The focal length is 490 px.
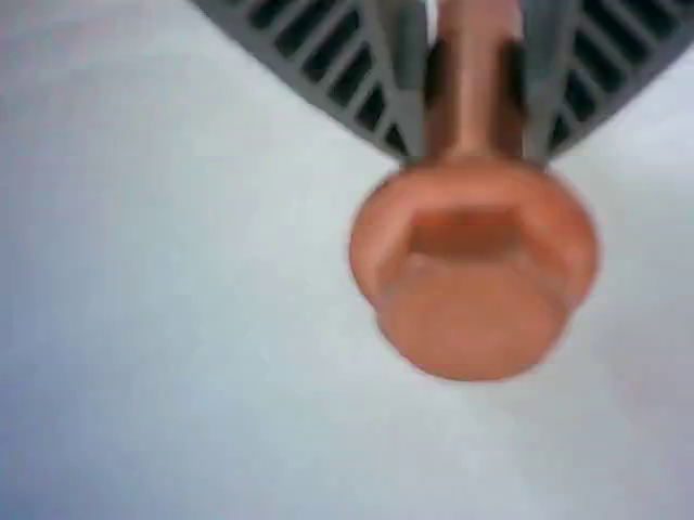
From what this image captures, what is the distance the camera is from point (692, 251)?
5.48 inches

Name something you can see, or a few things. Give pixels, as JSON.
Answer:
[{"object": "copper-coloured round-headed bolt", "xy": [472, 272]}]

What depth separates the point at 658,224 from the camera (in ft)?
0.434

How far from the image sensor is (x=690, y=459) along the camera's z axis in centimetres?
22.9
